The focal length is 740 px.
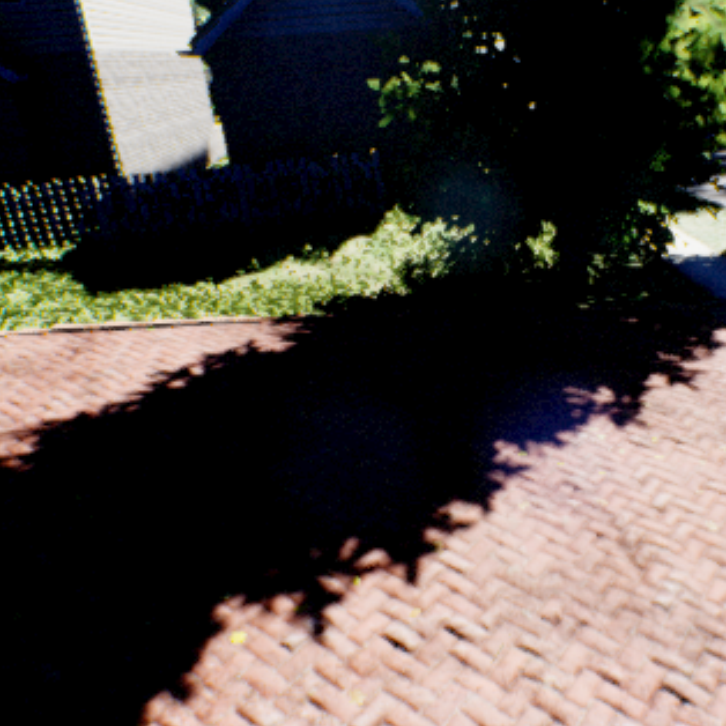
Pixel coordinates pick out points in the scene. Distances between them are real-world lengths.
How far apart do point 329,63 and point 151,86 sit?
6092 mm

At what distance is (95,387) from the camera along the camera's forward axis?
9.69 meters

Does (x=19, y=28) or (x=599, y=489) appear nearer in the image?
(x=599, y=489)

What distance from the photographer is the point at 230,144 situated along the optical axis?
17653 mm

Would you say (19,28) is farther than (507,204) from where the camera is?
Yes

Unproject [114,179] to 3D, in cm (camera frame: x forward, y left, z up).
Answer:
(1508, 450, 355)

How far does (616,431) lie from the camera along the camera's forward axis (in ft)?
25.7

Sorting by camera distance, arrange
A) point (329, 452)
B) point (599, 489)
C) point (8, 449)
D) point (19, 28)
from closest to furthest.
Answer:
point (599, 489), point (329, 452), point (8, 449), point (19, 28)

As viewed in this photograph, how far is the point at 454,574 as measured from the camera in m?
5.86

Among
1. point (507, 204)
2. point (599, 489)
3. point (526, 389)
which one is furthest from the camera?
point (507, 204)

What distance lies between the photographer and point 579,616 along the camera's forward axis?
530 cm

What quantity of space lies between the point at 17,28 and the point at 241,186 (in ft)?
20.7

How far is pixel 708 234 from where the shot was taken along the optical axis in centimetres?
1535

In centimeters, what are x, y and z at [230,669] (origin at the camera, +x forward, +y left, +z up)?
(519, 78, -196)

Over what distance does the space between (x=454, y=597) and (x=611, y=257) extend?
10.9 meters

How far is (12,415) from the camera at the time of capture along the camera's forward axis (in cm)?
912

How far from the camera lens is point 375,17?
16.4 m

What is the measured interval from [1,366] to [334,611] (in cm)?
678

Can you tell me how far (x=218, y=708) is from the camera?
490 centimetres

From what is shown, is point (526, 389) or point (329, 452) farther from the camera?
point (526, 389)

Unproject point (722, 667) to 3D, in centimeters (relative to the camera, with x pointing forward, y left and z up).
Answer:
(473, -244, -205)

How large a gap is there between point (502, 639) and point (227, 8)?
48.6 feet

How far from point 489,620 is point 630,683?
42.3 inches
